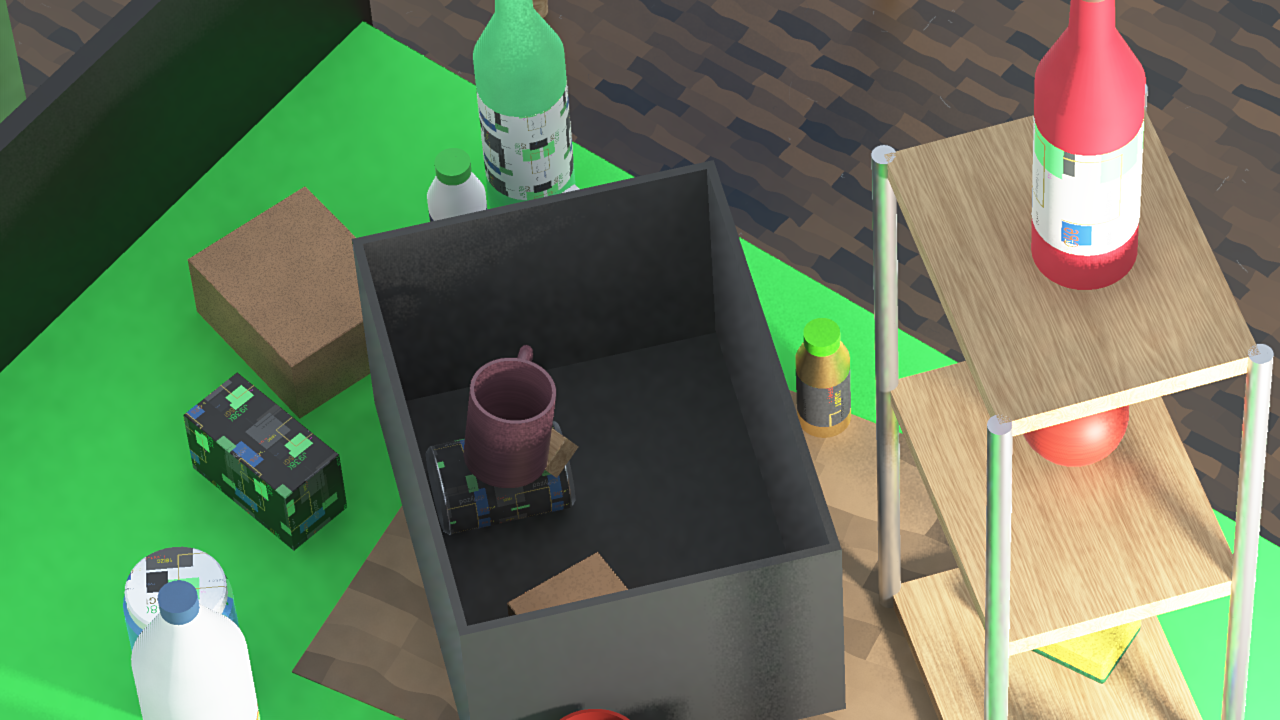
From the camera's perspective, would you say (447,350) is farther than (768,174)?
No

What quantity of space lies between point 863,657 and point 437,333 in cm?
44.8

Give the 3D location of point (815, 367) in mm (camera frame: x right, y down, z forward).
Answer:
(143, 6, 4401)

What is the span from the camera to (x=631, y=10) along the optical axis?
227.97 inches

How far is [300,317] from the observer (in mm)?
4480

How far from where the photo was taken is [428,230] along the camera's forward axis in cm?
434.0

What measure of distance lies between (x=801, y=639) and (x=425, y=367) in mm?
455

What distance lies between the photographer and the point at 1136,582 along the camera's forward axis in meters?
4.01

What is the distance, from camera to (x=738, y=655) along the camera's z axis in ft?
13.81

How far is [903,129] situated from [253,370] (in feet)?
4.29

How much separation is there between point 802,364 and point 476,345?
0.905 feet

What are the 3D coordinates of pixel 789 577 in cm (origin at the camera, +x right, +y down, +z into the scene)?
(11.5, 16.7, 414.3)

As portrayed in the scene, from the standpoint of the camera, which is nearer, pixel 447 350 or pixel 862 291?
pixel 447 350

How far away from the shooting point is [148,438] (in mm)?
4502

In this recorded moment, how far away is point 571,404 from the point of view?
14.757 feet

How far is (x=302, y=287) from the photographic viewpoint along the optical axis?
14.761 ft

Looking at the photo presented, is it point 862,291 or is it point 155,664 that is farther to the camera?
point 862,291
